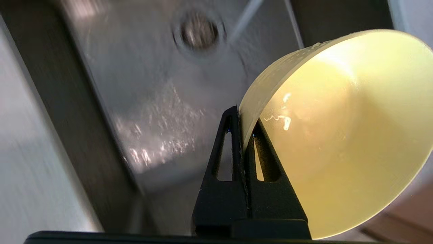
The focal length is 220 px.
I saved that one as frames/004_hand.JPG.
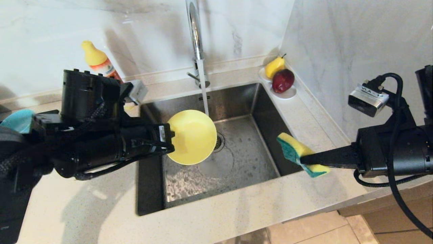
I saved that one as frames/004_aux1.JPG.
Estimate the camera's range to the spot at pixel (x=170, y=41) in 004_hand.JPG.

The depth is 0.439 metres.

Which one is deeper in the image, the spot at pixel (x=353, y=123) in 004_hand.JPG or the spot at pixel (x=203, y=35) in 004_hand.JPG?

The spot at pixel (x=203, y=35) in 004_hand.JPG.

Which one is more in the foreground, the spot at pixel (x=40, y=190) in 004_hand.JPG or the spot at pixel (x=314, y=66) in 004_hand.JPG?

I'd say the spot at pixel (x=314, y=66) in 004_hand.JPG.

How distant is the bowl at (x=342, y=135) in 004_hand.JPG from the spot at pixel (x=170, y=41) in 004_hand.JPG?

It's about 0.374 metres.

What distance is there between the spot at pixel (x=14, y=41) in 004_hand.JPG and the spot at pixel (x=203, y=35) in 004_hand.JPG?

Looks like 0.317 metres.

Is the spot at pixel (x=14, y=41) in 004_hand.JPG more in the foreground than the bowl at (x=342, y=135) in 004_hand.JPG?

nope

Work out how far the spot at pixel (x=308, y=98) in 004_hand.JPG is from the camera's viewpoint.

I'd estimate 0.162 metres.

